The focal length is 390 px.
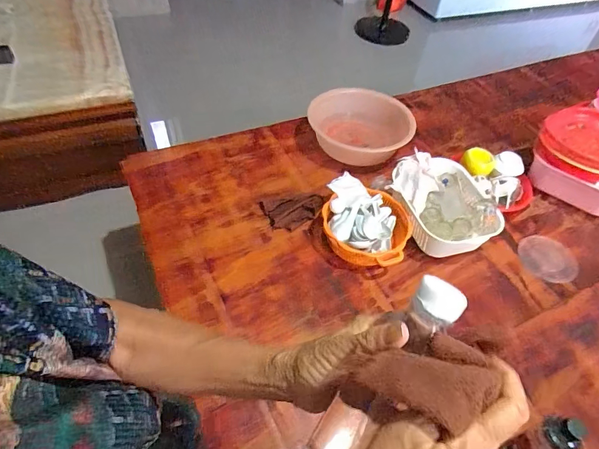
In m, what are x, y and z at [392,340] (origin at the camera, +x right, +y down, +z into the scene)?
(0.059, 0.073, 0.242)

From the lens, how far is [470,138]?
1357mm

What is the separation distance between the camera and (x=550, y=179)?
3.770ft

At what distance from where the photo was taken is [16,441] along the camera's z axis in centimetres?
21.1

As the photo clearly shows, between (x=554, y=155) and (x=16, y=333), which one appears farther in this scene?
(x=554, y=155)

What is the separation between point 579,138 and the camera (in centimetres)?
113.5

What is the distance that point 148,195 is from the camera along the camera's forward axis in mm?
1078

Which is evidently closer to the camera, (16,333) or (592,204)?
(16,333)

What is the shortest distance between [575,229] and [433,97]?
693 millimetres

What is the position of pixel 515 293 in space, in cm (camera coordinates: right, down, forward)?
(52.2, 16.7, 93.2)

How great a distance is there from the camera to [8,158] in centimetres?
149.4

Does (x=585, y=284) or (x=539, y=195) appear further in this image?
(x=539, y=195)

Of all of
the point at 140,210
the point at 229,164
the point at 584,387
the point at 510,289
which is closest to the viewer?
the point at 584,387

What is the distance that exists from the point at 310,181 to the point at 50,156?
1.123 meters

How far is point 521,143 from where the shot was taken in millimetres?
1340

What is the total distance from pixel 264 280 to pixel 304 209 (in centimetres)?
24.2

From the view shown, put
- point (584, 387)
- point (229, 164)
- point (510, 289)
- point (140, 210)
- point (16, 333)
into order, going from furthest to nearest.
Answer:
point (229, 164) → point (140, 210) → point (510, 289) → point (584, 387) → point (16, 333)

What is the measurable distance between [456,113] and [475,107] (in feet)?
0.298

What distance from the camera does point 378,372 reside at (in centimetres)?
23.0

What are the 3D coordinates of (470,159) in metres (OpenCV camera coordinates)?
(0.512, -0.194, 1.157)

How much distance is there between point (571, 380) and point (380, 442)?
78.1 cm

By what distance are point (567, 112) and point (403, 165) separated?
1.826 feet

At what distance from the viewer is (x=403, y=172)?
1.020 metres
